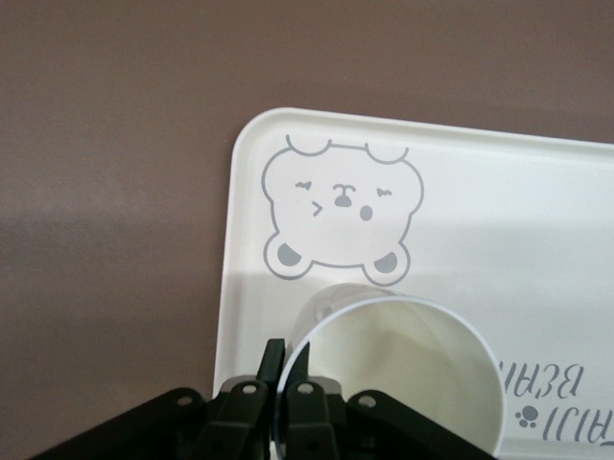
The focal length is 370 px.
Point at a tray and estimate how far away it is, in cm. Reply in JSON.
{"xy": [486, 224], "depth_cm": 24.5}
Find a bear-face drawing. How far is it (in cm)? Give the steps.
Pixel: (343, 205)
Endpoints: (271, 205), (410, 219)
Apparent span = sqrt((410 - 271)**2 + (219 - 205)**2) = 140 px
Actual span ~ 9.0 cm
Distance = focal length * actual span / apparent span = 370 * 9.0 / 140 = 23.8 cm
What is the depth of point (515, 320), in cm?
24.7
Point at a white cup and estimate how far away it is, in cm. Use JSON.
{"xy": [395, 344], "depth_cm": 19.9}
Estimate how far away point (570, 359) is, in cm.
25.0
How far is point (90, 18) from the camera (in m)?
0.23
